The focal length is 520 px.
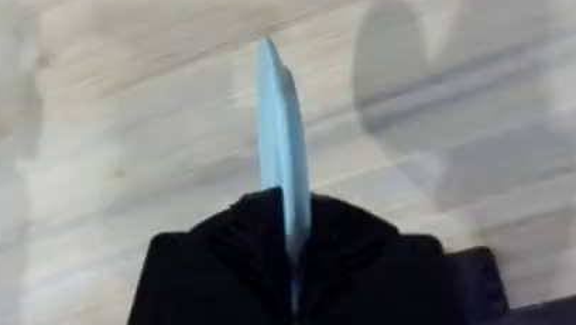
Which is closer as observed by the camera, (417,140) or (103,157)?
(417,140)

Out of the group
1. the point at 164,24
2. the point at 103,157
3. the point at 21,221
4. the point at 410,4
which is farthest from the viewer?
the point at 21,221

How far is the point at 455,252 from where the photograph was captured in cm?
47.3

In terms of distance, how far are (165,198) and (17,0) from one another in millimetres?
233

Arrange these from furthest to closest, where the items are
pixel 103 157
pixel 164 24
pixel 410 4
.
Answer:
1. pixel 103 157
2. pixel 164 24
3. pixel 410 4

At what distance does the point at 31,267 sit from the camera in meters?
0.56

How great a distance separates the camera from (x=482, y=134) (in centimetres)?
44.4

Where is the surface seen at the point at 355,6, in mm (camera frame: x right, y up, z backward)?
(57, 132, -436)

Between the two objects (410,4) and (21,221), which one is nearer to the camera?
(410,4)

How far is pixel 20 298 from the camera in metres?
0.57

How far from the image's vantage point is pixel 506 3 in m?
0.41

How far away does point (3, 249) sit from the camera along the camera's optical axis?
1.839 ft

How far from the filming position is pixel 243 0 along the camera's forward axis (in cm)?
45.1

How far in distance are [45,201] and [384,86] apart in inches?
14.27

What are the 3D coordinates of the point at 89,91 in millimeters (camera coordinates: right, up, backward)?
(-191, 69, -498)

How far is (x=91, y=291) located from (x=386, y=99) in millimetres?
369

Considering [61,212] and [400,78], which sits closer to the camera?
[400,78]

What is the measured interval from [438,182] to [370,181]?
0.06 meters

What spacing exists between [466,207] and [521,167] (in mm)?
57

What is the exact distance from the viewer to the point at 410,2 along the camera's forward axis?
427 millimetres

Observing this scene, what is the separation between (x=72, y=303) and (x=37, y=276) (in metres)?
0.05

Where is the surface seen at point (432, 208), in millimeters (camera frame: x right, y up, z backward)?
(131, -42, -467)

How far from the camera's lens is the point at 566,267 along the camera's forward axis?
0.46 m
